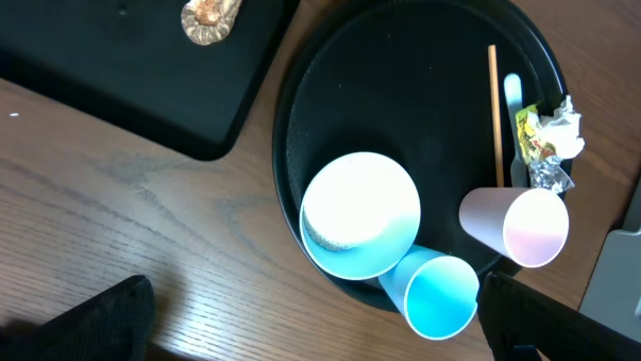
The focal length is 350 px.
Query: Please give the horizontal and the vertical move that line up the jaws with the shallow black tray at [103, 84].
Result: Left 188 millimetres; up 7 millimetres.
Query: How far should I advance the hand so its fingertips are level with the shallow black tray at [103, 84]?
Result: 232 millimetres.
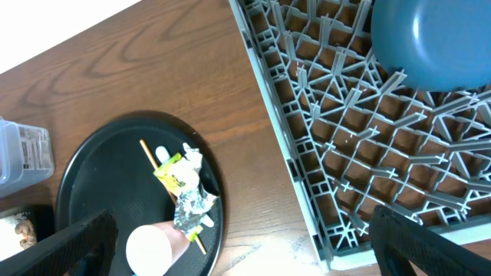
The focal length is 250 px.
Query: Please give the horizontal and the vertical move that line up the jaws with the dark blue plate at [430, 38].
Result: Right 205 millimetres; up 57 millimetres.
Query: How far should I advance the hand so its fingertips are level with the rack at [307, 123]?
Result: 294 millimetres.
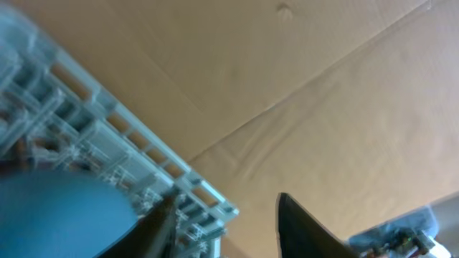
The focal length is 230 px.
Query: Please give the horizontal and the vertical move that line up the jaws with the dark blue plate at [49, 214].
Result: Left 116 millimetres; down 43 millimetres.
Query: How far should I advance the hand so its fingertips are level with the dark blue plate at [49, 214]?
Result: 41 millimetres.
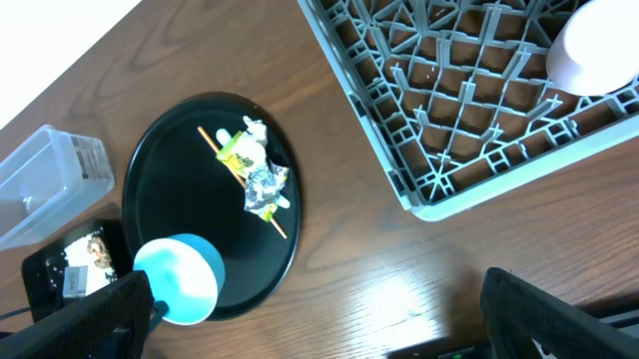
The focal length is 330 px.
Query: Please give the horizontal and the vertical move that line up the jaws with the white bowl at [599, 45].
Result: Right 223 millimetres; up 61 millimetres.
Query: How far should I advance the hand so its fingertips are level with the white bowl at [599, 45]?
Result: 205 millimetres.
